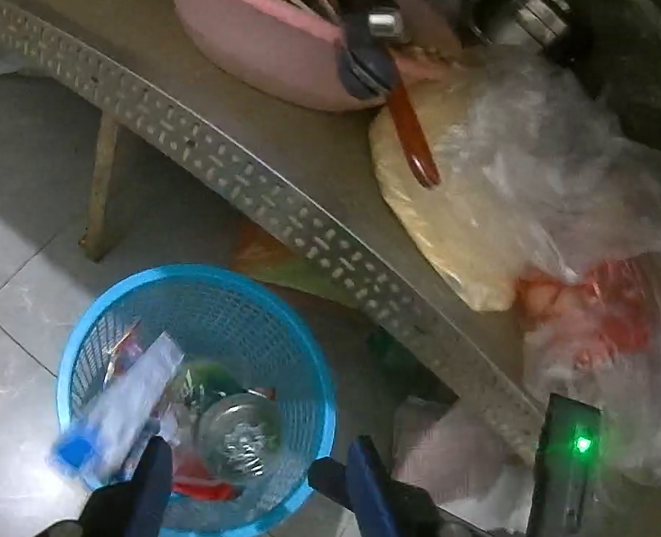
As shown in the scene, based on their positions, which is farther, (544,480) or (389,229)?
(389,229)

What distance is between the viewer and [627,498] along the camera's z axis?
0.165 m

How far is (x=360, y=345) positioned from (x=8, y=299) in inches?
21.34

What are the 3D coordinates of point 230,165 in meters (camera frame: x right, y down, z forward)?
(-0.070, -0.077, 0.317)

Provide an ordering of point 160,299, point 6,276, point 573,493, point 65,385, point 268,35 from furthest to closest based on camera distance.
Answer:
point 6,276
point 160,299
point 65,385
point 268,35
point 573,493

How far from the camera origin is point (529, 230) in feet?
0.942

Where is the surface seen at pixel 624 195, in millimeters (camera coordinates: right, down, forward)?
(224, -64, 285)

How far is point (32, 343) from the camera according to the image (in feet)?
1.547

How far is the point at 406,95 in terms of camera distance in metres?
0.235

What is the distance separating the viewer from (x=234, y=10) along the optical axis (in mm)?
261

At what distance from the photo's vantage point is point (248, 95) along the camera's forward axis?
330 mm

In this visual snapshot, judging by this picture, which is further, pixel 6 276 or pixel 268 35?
pixel 6 276

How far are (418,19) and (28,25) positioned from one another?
0.355 metres

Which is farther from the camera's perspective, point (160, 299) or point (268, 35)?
point (160, 299)

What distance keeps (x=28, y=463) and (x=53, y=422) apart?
0.201ft

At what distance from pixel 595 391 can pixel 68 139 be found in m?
0.779

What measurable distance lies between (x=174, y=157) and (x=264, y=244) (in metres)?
0.238

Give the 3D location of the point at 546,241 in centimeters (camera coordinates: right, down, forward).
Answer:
(15.0, -2.3, 28.5)

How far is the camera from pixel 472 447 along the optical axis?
0.572 metres

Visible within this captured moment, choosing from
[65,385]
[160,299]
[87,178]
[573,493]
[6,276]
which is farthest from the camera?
[87,178]

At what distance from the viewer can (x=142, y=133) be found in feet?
1.071

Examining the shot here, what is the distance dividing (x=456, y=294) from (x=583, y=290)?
4.08 inches

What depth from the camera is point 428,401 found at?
0.684 meters
